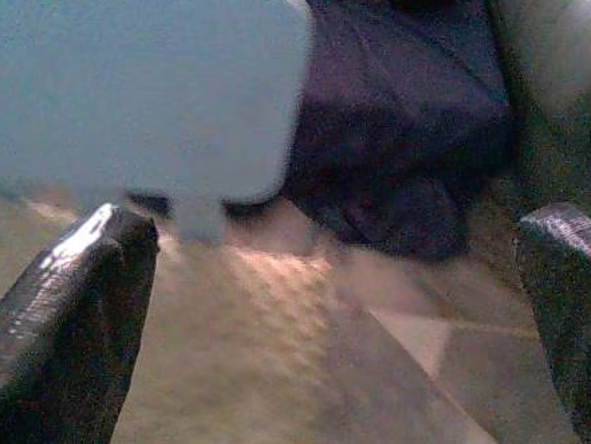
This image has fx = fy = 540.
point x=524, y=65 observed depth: 84 cm
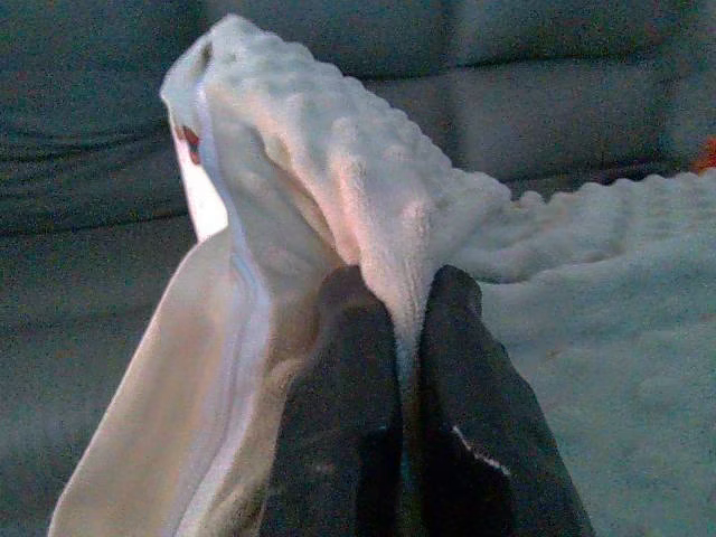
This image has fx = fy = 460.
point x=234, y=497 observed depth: 7 cm
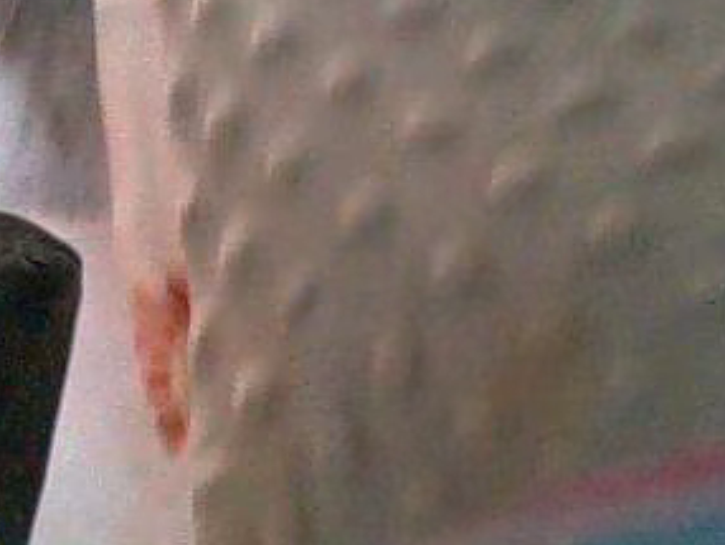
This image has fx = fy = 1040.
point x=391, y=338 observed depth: 16 cm
